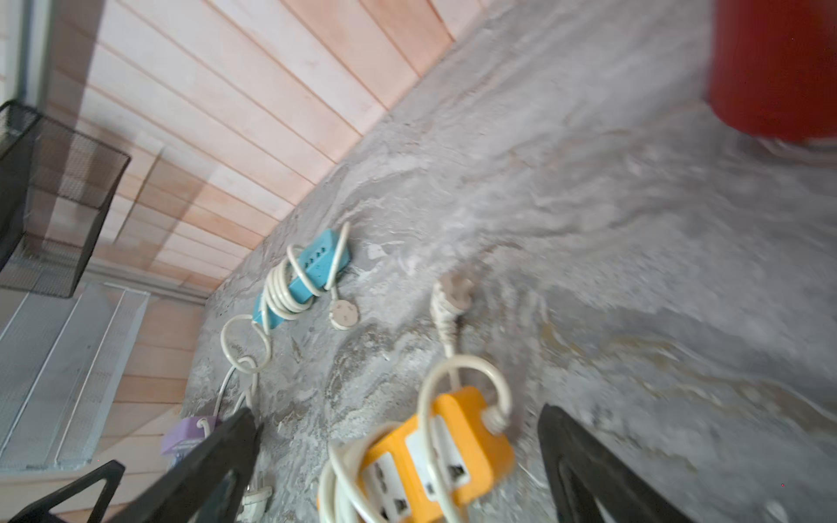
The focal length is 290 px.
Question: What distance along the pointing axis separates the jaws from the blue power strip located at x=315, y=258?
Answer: 0.279 m or so.

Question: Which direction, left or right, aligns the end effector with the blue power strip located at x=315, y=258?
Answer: I'd say left.

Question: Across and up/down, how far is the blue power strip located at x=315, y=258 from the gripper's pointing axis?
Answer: It's 0.116 m to the left and 0.083 m down.

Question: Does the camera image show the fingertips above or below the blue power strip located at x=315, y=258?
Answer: In the camera image, the fingertips are below the blue power strip located at x=315, y=258.

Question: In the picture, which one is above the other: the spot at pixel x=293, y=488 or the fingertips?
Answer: The fingertips appear above the spot at pixel x=293, y=488 in the picture.

